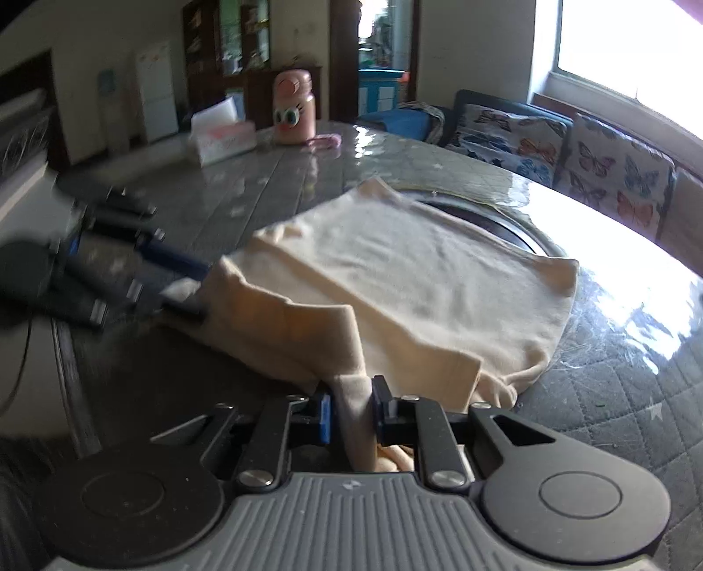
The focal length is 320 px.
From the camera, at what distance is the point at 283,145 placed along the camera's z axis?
1.940 ft

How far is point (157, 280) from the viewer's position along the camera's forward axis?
279mm

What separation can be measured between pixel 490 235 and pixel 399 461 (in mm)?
288

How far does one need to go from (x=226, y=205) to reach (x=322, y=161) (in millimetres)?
201

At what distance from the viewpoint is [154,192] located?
1.476 feet

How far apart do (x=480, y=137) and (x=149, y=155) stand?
381.0 cm

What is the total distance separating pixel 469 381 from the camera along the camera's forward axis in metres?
0.170

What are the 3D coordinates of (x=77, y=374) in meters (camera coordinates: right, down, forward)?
(-0.228, 0.061, 0.193)

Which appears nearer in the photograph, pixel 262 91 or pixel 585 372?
pixel 585 372

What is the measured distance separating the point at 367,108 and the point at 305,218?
346.7 cm

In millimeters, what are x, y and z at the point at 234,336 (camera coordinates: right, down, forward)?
(-73, 22, 193)

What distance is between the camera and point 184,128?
4016 mm

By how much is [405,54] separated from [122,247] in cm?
474.7

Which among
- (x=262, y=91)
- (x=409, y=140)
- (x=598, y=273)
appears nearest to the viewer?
(x=598, y=273)

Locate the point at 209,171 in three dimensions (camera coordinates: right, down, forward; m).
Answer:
(-0.248, -0.227, 0.496)

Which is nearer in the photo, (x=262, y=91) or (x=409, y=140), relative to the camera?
(x=409, y=140)

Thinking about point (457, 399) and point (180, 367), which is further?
point (180, 367)

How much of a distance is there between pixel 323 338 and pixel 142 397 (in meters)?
0.148

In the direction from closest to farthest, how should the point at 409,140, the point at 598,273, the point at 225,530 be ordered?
the point at 225,530 < the point at 598,273 < the point at 409,140

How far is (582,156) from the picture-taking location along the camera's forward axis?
4.066ft

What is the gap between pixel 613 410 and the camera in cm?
17.7

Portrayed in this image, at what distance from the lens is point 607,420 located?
172 millimetres

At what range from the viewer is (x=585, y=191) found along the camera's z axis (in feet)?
4.170
